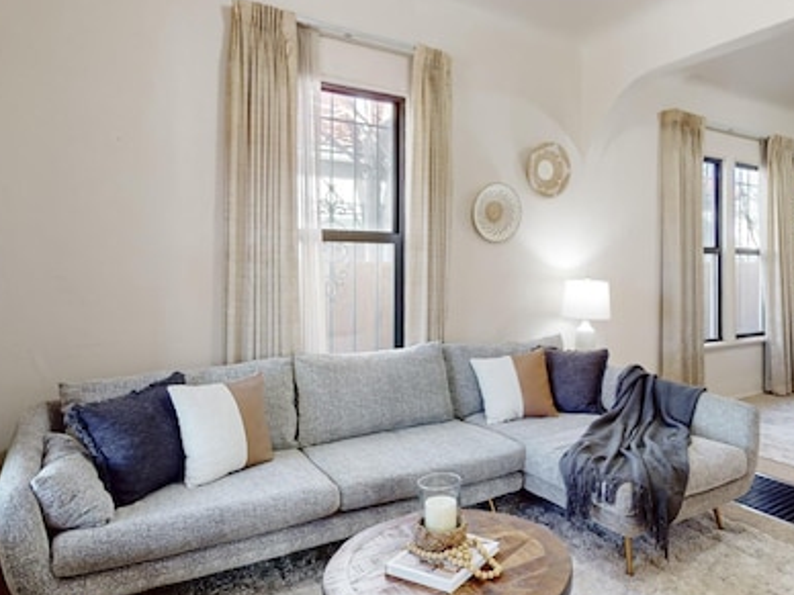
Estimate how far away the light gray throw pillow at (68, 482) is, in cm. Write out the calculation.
Endpoints: (48, 433), (95, 527)
Physical size: about 34.2 cm
Apparent size = sqrt((95 - 48)^2 + (527 - 433)^2) = 105 px
Focal length: about 590 px
Depth = focal length * physical size / apparent size = 590 * 34.2 / 105 = 192.2 cm
